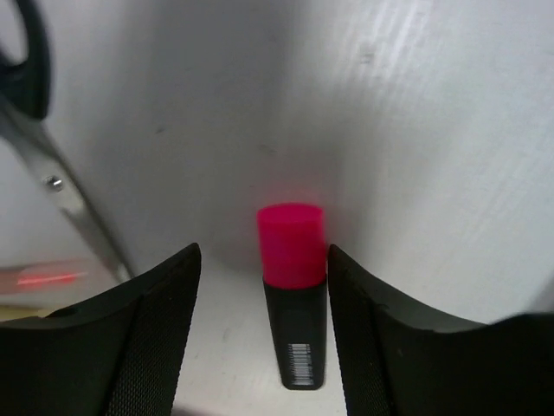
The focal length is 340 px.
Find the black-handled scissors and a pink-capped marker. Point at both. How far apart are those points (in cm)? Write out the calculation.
Black-handled scissors: pixel (26, 80), depth ~ 12.0 cm
Pink-capped marker: pixel (291, 231), depth ~ 12.4 cm
Offset across the image ~ 10.9 cm
Depth offset = 12.4 - 12.0 = 0.4 cm
Total distance = sqrt(offset across the image**2 + depth offset**2) = sqrt(10.9**2 + 0.4**2) = 10.9 cm
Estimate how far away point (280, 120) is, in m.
0.123
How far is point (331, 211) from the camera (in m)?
0.139
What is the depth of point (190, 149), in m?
0.131
